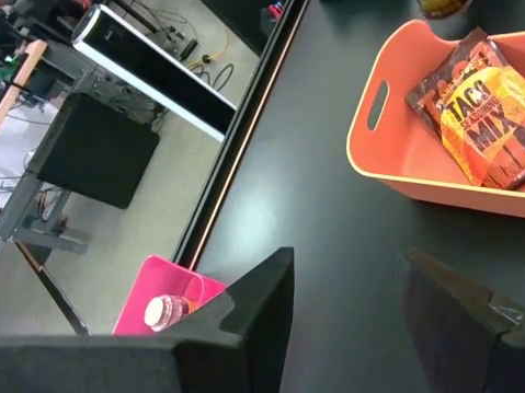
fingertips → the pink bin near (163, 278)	14.5 in
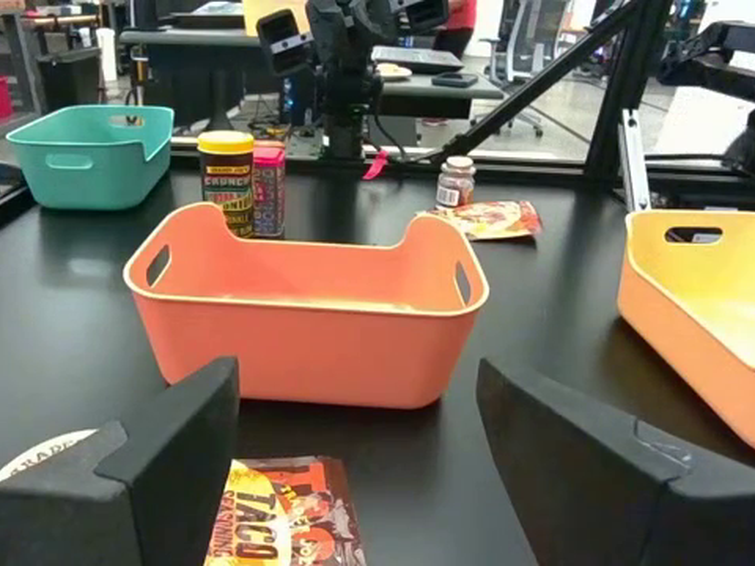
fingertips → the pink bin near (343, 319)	5.8 in
